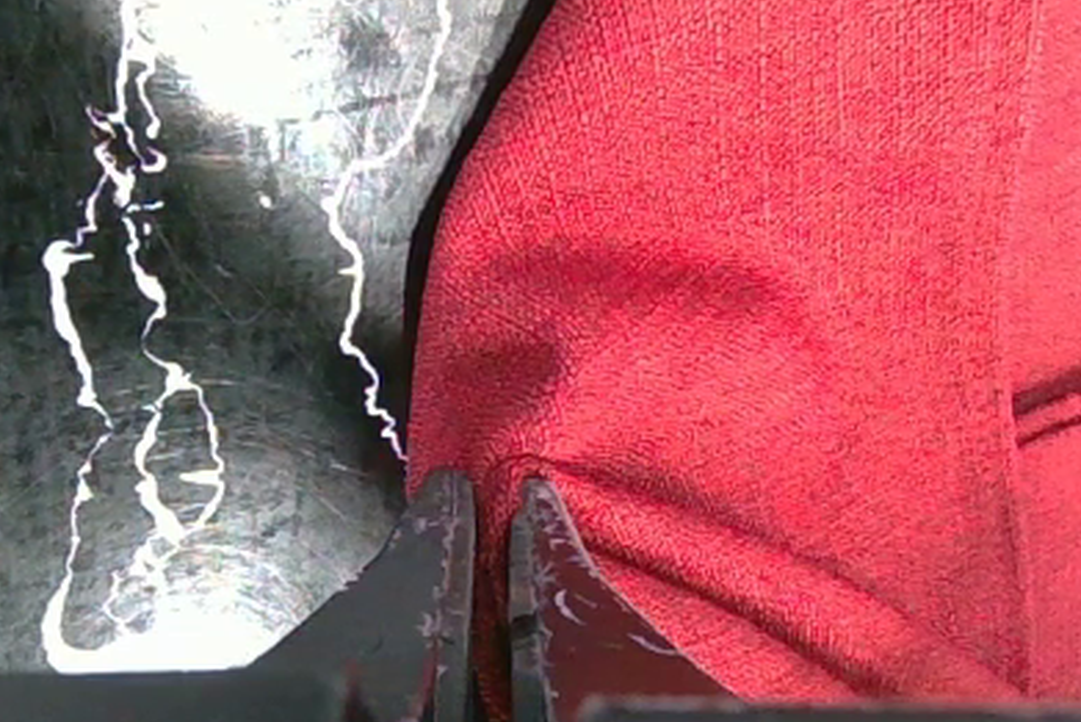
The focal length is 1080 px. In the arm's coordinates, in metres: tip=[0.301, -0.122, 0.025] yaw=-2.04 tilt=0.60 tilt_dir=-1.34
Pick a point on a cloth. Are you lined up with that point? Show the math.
Cloth: at (913, 258)
Spot straight below the gripper: (501, 498)
Offset right in the image: about 0.082 m
Offset up in the image: about 0.018 m
Image right, in the arm's axes = (cos(yaw), sin(yaw)) = (cos(-2.04), sin(-2.04)) = (-0.452, -0.892)
Image up, in the arm's axes = (-sin(yaw), cos(yaw)) = (0.892, -0.452)
Move = offset right * image right + offset up * image up = 0.082 * (-0.452, -0.892) + 0.018 * (0.892, -0.452) = (-0.021, -0.081) m
Goal = tip + move = (0.301, -0.122) + (-0.021, -0.081) = (0.280, -0.203) m
Distance to move = sqrt((-0.021)^2 + (-0.081)^2) = 0.084 m
Lined up (within 0.02 m)? 0.084 >= 0.02, so no
